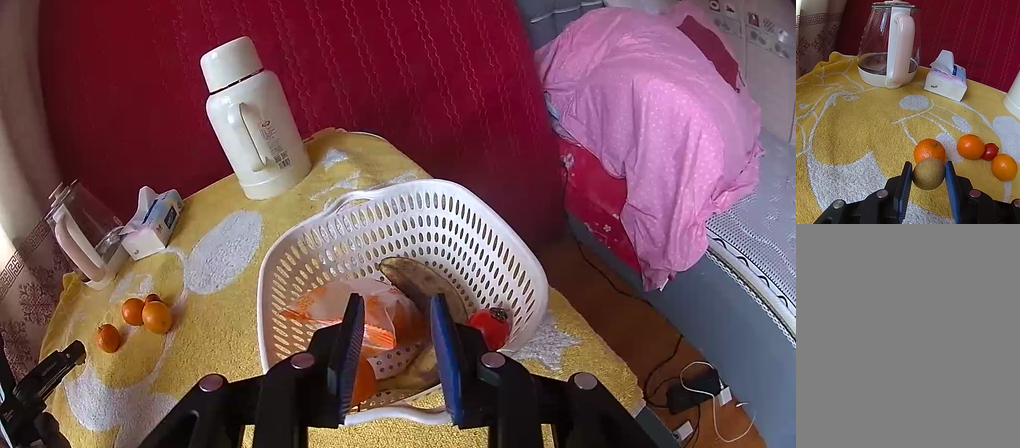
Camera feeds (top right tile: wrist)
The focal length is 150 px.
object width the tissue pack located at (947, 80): 9 cm
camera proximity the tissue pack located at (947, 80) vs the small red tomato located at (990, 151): The small red tomato
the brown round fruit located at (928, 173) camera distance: 12 cm
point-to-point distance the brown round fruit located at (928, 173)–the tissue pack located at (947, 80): 24 cm
